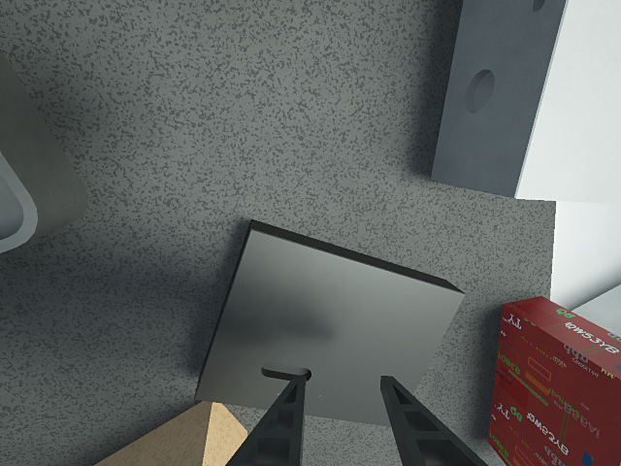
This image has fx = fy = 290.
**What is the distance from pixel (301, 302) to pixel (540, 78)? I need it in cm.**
13.2 cm.

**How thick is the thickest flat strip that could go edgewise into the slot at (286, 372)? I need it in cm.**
1.0 cm.

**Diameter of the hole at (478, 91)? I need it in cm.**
1.8 cm.

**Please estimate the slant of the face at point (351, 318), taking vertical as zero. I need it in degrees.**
90°.

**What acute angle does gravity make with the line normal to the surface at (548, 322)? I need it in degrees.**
90°.

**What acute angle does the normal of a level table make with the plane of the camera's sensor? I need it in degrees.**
71°.

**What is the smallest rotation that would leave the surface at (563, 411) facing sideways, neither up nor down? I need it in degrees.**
0°.

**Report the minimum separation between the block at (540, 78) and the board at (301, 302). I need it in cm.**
5.1 cm.

